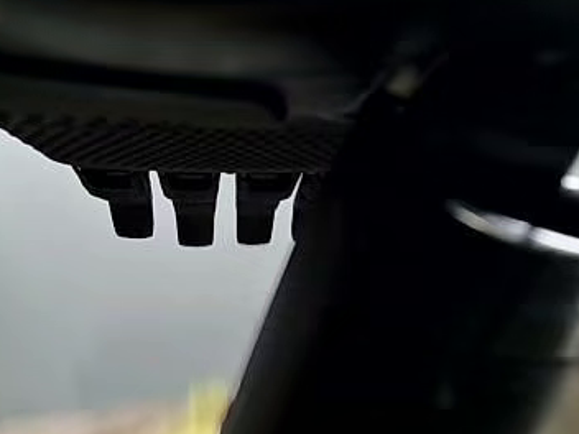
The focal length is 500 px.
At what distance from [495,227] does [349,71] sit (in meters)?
0.022

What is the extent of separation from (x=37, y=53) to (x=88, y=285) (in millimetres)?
751

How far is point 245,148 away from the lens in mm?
78

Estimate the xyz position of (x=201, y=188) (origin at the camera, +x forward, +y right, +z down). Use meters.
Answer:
(0.125, -0.022, -0.007)

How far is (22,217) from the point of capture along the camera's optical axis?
2.561 feet

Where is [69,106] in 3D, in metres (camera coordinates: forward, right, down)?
(0.064, -0.028, -0.014)

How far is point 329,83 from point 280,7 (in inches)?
0.41

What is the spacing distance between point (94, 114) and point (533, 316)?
5.7 cm

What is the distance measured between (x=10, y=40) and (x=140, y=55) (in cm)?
1.3

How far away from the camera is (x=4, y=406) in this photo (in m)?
0.679

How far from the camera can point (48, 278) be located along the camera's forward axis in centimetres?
74.4

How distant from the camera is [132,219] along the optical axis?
142 mm

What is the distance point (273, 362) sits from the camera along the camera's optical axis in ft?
0.198

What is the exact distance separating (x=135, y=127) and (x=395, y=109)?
0.121 ft

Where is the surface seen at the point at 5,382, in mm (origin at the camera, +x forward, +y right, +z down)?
(691, -430, 248)

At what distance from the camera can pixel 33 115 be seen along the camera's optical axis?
0.068 metres

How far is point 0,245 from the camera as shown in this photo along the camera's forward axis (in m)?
0.766

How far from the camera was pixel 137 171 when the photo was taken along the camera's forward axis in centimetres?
10.4
